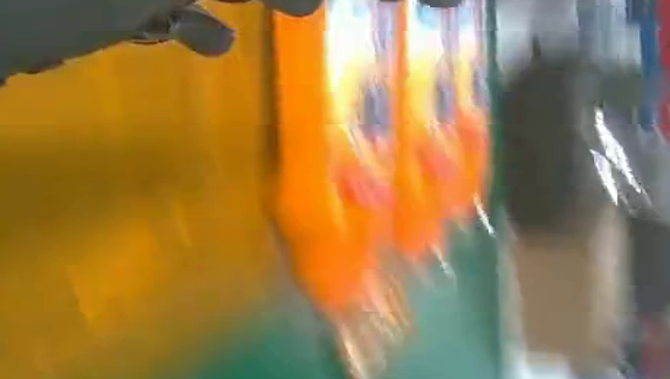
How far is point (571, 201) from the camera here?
0.886 meters

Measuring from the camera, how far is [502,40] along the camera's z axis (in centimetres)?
90.1

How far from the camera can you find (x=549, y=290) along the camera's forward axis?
936 mm

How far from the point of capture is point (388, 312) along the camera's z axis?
0.566 meters

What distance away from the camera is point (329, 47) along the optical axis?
0.374 meters

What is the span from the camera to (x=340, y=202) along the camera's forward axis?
38.6 centimetres

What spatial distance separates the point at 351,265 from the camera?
1.315 feet

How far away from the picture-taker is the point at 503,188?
0.910m
